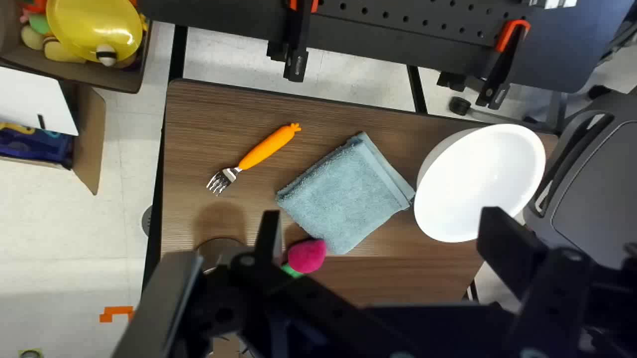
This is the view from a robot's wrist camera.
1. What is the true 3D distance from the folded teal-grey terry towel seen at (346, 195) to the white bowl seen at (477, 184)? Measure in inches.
I get 9.0 inches.
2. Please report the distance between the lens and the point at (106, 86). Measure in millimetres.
Approximately 825 millimetres.
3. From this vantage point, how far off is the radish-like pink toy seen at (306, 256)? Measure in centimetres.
59.7 centimetres, roughly.
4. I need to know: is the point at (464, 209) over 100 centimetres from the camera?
no
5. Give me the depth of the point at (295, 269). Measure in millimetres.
It's roughly 610 millimetres from the lens.
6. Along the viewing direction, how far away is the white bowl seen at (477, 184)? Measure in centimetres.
Its depth is about 61.1 centimetres.
